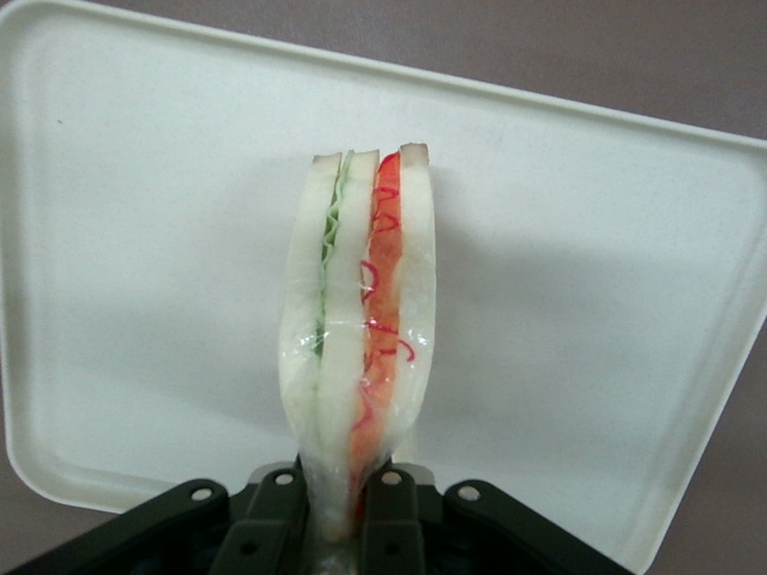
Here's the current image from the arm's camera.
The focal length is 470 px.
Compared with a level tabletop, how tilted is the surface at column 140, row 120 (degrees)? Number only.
1
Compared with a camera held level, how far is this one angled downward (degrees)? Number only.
74
